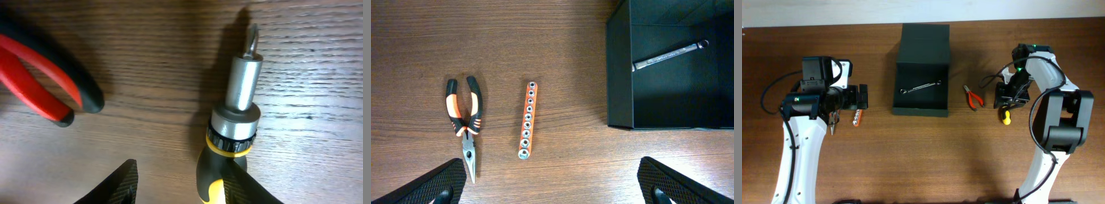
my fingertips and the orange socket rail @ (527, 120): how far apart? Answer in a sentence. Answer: I estimate 19.1 cm.
